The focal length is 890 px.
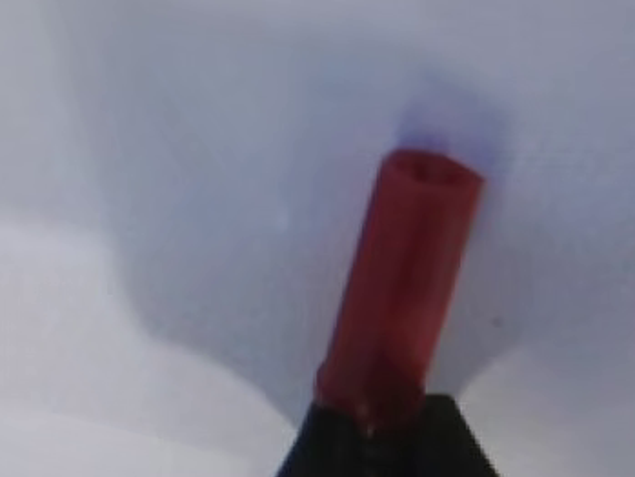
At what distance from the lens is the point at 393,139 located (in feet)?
0.328

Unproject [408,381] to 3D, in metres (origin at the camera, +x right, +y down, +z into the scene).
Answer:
(0.011, 0.017, 0.106)

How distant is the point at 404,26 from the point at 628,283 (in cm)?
4.4

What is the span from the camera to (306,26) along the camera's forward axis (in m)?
0.093

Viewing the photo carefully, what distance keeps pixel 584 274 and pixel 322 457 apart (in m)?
0.039

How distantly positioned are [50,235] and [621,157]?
2.67 inches

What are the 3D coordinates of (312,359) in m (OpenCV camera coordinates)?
(-0.001, 0.016, 0.119)

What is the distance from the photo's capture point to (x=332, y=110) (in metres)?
0.098

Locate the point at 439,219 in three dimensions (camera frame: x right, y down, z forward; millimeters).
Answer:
(13, -2, 96)

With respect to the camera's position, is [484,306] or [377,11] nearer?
[377,11]

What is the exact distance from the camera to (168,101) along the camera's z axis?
99mm

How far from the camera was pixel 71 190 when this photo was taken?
106 millimetres

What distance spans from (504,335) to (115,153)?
0.053 m

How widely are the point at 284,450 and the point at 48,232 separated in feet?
0.150

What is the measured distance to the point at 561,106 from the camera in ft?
0.316

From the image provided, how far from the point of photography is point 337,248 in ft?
0.356

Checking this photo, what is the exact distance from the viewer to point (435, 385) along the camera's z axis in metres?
0.120

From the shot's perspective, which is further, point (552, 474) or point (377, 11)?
point (552, 474)

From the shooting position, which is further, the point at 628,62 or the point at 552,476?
the point at 552,476

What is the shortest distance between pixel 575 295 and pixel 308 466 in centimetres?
4.0

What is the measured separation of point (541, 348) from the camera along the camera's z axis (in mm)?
116
